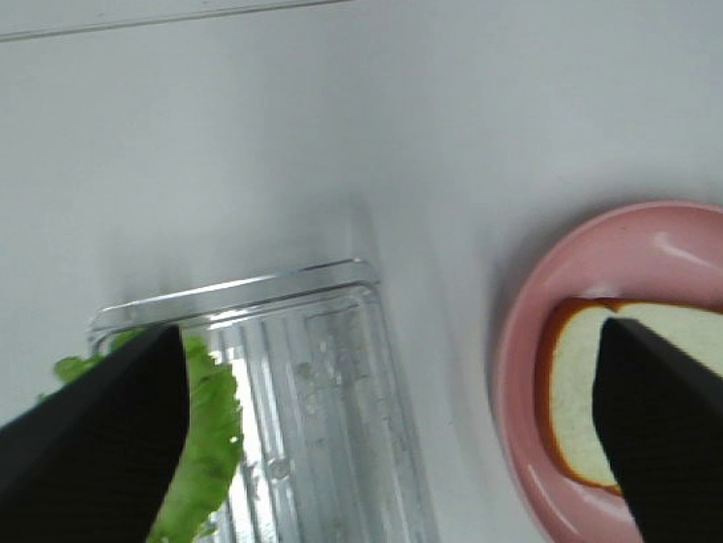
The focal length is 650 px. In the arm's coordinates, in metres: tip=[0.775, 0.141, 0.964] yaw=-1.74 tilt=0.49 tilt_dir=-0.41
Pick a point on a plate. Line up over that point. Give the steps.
Plate: pixel (699, 254)
Going straight down, the gripper lands at: (323, 302)
Offset right in the image ~ 0.212 m
Offset up in the image ~ 0.029 m
Image right, in the arm's axes = (cos(yaw), sin(yaw)) = (cos(-1.74), sin(-1.74)) = (-0.168, -0.986)
Image up, in the arm's axes = (-sin(yaw), cos(yaw)) = (0.986, -0.168)
Move = offset right * image right + offset up * image up = 0.212 * (-0.168, -0.986) + 0.029 * (0.986, -0.168) = (-0.007, -0.214) m
Target = tip + move = (0.775, 0.141) + (-0.007, -0.214) = (0.768, -0.073) m
Distance to move = sqrt((-0.007)**2 + (-0.214)**2) = 0.214 m
Already lined up (within 0.02 m)? 0.214 >= 0.02, so no
